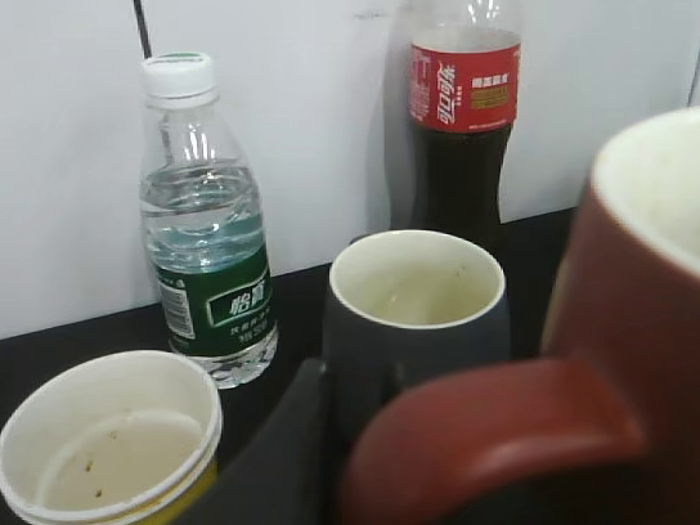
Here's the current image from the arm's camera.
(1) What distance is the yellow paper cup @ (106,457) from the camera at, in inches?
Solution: The camera is 9.7 in from the yellow paper cup @ (106,457).
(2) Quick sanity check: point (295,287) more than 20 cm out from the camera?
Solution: yes
